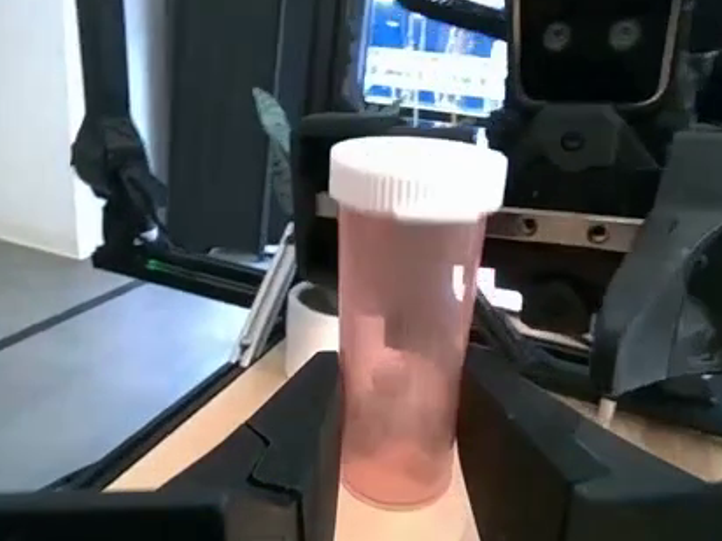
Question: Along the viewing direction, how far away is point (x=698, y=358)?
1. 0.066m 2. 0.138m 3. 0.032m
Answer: 2. 0.138m

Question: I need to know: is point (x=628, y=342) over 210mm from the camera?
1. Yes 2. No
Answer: 2. No

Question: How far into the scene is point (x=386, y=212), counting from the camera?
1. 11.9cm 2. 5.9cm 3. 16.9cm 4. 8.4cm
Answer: 4. 8.4cm

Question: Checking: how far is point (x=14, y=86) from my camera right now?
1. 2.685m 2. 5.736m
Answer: 1. 2.685m

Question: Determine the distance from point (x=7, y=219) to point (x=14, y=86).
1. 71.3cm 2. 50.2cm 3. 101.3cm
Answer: 1. 71.3cm

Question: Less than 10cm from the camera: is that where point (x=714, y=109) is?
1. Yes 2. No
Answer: 2. No

